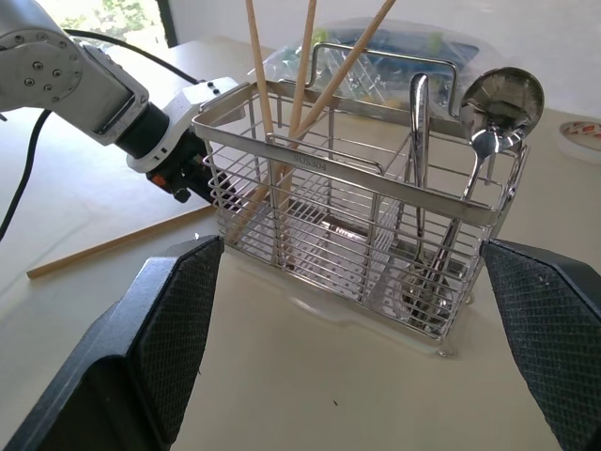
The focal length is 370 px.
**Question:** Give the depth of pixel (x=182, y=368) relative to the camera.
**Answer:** Approximately 72 mm

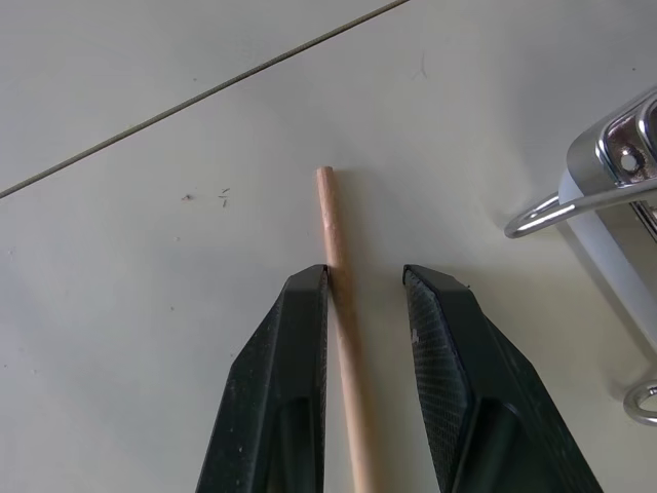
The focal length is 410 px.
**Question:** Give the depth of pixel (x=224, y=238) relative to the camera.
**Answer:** Approximately 109 mm

